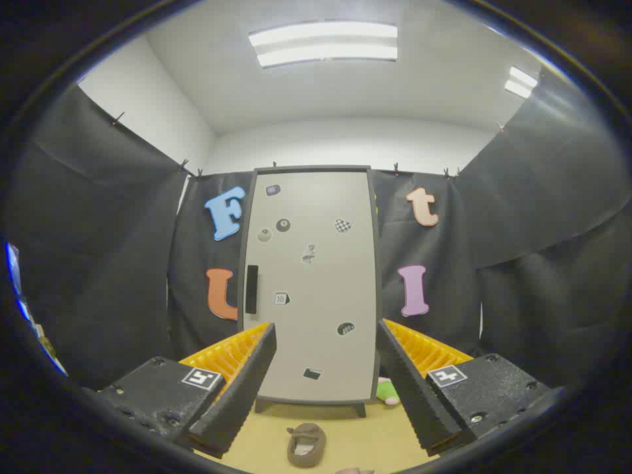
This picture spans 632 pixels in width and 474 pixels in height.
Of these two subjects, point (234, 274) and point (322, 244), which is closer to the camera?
point (322, 244)

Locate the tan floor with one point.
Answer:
[367, 441]

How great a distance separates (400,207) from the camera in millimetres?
1347

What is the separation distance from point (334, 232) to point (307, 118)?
6.950ft

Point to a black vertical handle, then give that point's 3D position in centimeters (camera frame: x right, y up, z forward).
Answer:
(251,289), at (-17.8, -16.4, 56.1)

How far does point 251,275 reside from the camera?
1.887ft

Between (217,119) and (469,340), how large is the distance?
10.527 feet

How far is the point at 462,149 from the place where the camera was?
169.2 cm

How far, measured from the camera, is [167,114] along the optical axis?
1.304m

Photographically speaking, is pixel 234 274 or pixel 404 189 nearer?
pixel 234 274

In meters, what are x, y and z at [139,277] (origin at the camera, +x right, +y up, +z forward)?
(-1.020, -0.252, 0.915)

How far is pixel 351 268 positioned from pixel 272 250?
0.745 ft

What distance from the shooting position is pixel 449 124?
1.815 meters

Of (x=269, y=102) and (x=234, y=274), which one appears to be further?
(x=269, y=102)

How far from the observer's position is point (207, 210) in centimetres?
134.4

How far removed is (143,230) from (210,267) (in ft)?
1.682

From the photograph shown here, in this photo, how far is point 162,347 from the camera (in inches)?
35.76

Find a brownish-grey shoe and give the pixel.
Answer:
(306, 445)

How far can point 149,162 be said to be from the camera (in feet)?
3.224

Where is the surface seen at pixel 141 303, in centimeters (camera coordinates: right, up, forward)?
(-101.5, -42.5, 87.8)

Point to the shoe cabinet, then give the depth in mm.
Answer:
[312, 283], 562 mm
